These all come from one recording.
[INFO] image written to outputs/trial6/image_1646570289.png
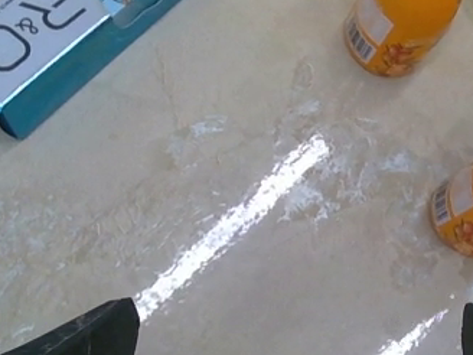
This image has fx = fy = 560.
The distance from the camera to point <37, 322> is 31.9 cm.
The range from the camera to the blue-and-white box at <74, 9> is 34.2 cm.
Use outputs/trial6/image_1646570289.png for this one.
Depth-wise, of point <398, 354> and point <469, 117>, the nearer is point <398, 354>.
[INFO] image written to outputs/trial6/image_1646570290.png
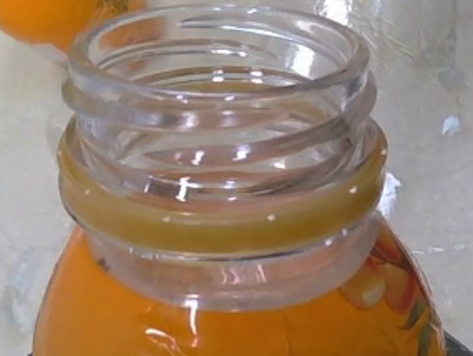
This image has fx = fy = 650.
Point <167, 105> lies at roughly 7.0 cm from the camera.
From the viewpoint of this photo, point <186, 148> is 7.0 cm away.
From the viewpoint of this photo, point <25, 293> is 37.7 cm away.
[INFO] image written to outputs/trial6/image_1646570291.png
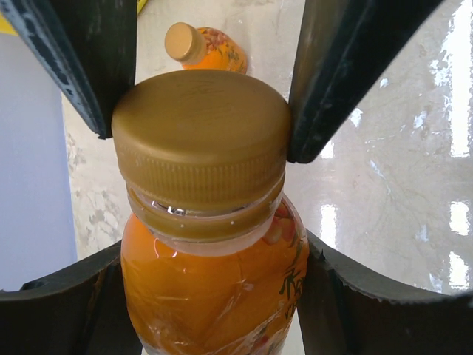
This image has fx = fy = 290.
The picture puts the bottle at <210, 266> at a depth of 7.5 cm.
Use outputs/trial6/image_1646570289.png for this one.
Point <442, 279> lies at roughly 35.8 cm from the camera.
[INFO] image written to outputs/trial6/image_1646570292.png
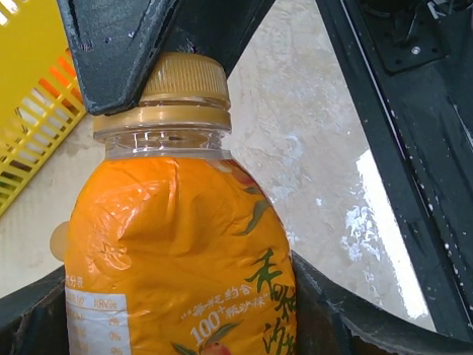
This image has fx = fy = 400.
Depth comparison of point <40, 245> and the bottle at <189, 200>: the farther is point <40, 245>.
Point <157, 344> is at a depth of 8.5 cm.
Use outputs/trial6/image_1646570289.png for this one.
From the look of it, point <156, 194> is 35.2 cm from the camera.
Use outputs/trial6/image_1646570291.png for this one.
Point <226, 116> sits 6.0 cm from the camera.
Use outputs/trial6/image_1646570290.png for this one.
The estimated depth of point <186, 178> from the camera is 7.0 cm.
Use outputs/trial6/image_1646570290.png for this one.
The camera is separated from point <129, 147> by 7.2 cm.
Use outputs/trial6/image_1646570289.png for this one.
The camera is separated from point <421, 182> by 38.0 cm.
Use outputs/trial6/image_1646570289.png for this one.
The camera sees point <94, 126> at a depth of 36.1 cm.
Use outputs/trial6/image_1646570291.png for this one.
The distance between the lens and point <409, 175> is 33.5 cm.
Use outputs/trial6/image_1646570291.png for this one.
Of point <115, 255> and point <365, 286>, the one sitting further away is point <115, 255>.
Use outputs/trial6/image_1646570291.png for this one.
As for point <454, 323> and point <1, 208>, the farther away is point <1, 208>.
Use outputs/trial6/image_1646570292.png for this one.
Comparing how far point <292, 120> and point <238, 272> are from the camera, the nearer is point <238, 272>.
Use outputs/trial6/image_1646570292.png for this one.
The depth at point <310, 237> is 43.5 cm.
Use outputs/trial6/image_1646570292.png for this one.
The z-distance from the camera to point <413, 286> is 39.9 cm.
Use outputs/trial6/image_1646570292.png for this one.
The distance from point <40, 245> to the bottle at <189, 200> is 48.4 cm.
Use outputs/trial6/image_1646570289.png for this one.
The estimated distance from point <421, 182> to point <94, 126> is 21.7 cm.
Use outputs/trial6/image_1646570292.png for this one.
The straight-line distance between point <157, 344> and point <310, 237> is 36.5 cm.
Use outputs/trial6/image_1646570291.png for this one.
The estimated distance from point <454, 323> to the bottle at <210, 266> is 5.2 cm.
